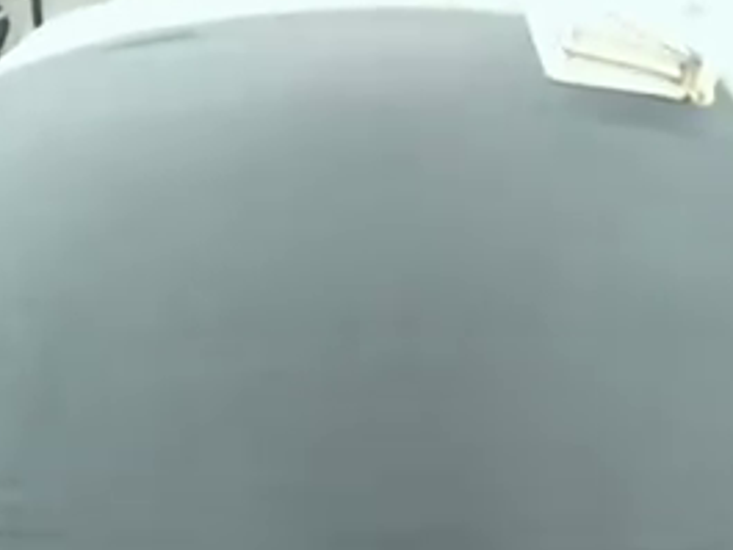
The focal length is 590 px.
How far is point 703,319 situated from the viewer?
0.283 meters

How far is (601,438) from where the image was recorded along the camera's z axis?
0.761ft

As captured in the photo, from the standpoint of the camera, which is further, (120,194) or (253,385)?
(120,194)

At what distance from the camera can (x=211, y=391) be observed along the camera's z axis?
26.3 cm

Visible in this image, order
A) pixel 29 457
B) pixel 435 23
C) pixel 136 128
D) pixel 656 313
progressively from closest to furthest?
pixel 29 457
pixel 656 313
pixel 136 128
pixel 435 23

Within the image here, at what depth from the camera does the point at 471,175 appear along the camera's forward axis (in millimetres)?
382

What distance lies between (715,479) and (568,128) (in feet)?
0.997

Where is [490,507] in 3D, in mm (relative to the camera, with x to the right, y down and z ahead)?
(48, 90, 212)

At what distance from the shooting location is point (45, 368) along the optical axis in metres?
0.284

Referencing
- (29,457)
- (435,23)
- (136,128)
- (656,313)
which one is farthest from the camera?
(435,23)

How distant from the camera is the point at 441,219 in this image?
0.346 m

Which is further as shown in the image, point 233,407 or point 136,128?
point 136,128

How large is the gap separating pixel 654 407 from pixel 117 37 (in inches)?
30.49

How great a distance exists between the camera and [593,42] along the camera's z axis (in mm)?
489

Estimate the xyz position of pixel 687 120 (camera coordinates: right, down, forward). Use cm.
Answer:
(27.3, -15.8, 46.6)

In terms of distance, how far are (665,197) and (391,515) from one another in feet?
0.957

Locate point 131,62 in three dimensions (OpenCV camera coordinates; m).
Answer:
(-0.275, -0.260, 0.614)

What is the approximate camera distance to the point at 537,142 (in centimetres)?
41.6

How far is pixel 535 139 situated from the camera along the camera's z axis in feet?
1.377

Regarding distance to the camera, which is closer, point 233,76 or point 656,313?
point 656,313

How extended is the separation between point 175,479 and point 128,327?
0.333 feet

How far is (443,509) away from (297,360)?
100mm

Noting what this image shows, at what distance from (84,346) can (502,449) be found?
0.730 ft
